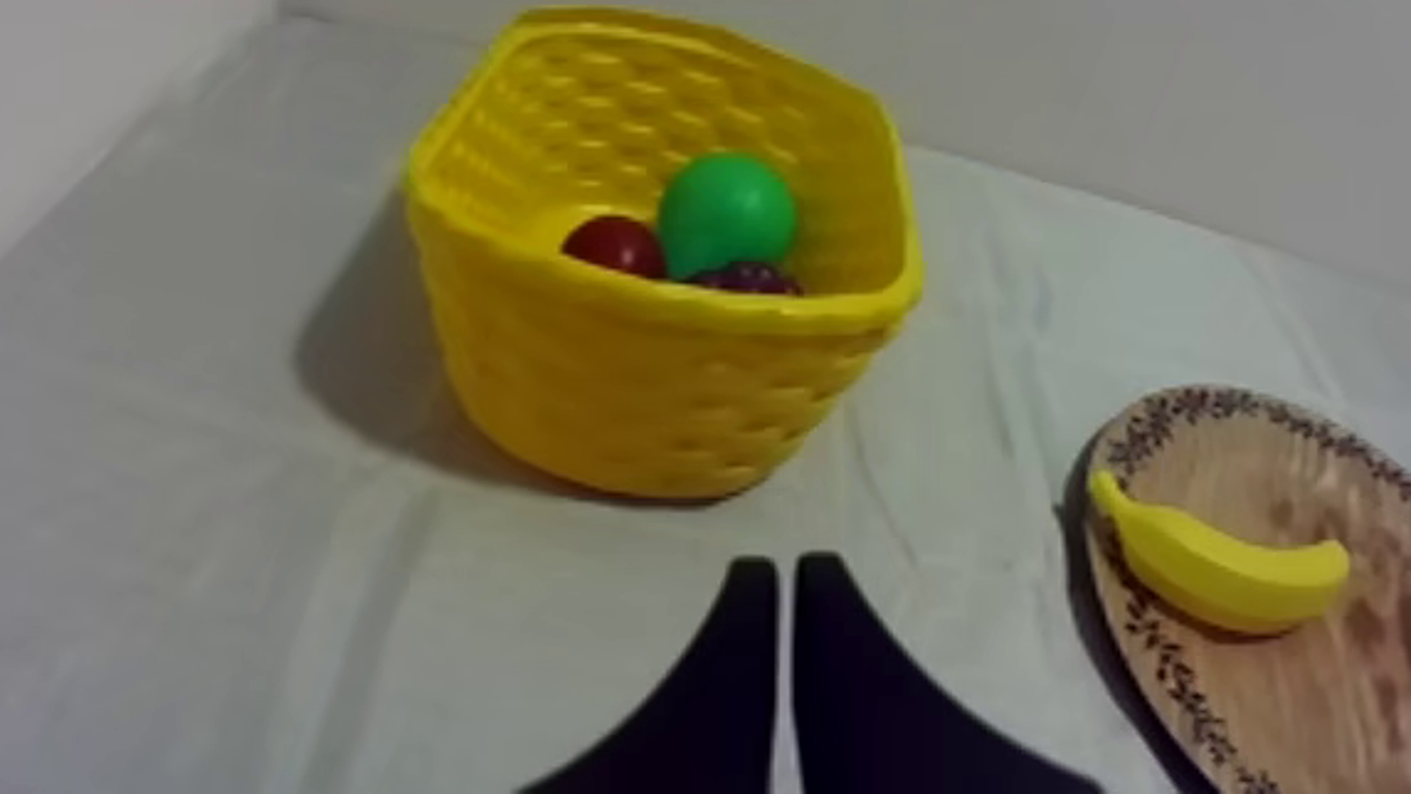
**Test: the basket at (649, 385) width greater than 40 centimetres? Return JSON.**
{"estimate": false}

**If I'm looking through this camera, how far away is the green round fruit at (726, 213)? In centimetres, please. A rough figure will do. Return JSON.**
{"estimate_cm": 43}

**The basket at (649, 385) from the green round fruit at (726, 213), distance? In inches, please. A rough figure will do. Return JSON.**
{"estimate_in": 6}

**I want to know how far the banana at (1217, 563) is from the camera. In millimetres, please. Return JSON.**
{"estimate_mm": 348}

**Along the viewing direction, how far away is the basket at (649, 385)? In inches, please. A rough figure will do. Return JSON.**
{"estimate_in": 12}

